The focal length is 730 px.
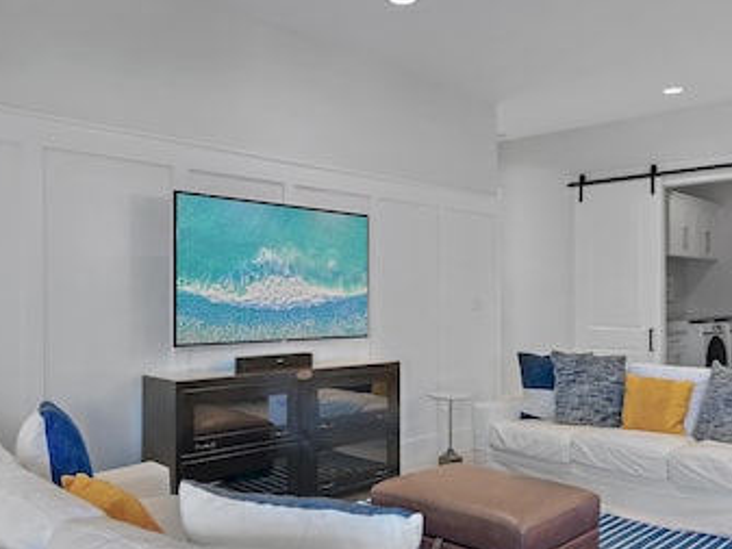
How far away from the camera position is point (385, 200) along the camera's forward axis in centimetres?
505

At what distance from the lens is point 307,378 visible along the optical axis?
4.02m

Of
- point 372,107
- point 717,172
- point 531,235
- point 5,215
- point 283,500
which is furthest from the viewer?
point 531,235

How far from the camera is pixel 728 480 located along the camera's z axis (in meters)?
3.52

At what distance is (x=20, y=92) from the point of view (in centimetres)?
341

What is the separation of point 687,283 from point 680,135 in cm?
248

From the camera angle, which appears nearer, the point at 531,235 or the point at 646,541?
the point at 646,541

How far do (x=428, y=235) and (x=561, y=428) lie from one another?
1.76 m

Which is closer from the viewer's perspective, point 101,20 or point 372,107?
point 101,20

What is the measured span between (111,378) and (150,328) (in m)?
0.32

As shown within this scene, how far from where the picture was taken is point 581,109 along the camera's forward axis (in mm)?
6289

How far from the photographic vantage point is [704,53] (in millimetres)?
4812

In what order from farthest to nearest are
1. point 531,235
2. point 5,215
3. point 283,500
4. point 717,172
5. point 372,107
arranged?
point 531,235 → point 717,172 → point 372,107 → point 5,215 → point 283,500

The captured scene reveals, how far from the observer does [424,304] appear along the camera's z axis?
529 cm

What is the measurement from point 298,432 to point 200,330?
0.76m

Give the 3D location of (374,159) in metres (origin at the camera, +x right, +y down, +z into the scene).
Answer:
(0.07, -0.78, 5.02)

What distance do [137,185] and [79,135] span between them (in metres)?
0.36

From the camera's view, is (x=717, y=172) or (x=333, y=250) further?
(x=717, y=172)

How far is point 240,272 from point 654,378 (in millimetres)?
2498

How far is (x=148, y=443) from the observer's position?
3.69 meters

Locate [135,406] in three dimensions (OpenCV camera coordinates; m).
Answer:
(-1.16, 0.67, 3.74)

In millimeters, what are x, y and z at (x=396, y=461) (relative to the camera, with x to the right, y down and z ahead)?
(191, 1149, 4448)

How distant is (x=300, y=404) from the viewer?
4.00 metres
